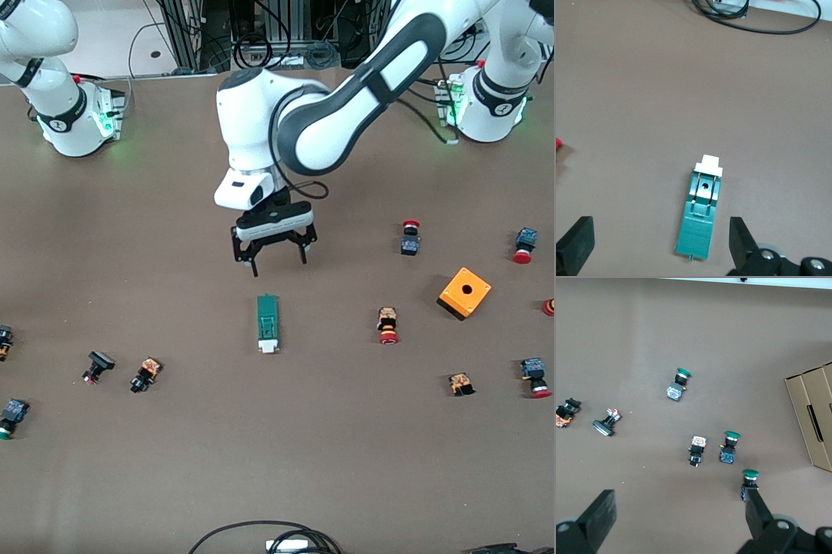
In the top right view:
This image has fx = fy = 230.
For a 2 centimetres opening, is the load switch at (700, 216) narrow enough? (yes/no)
No
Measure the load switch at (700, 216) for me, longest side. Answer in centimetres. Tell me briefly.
Maybe 14.1 centimetres.
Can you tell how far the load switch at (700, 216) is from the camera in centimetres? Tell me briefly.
The load switch at (700, 216) sits about 31.4 centimetres away.
